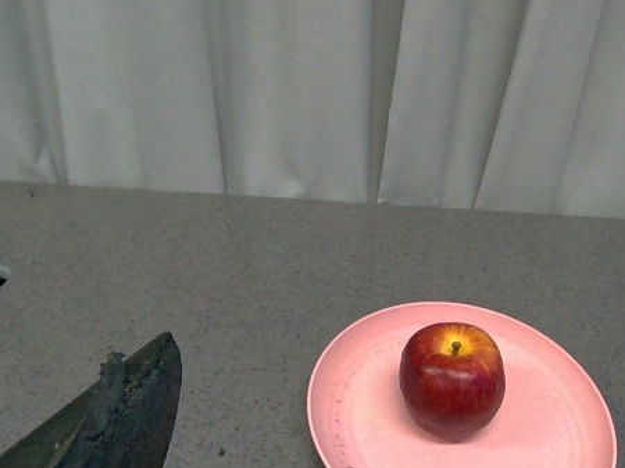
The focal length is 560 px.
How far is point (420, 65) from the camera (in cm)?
61.1
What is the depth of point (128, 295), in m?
0.545
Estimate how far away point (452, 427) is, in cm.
38.6
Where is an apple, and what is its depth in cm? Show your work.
Location: (453, 381)
Opposite edges: (452, 322), (452, 440)
Span in pixels = 440 - 322 = 118 px
True span ~ 8.4 cm
Distance = focal length * true span / span in pixels = 560 * 8.4 / 118 = 39.9 cm
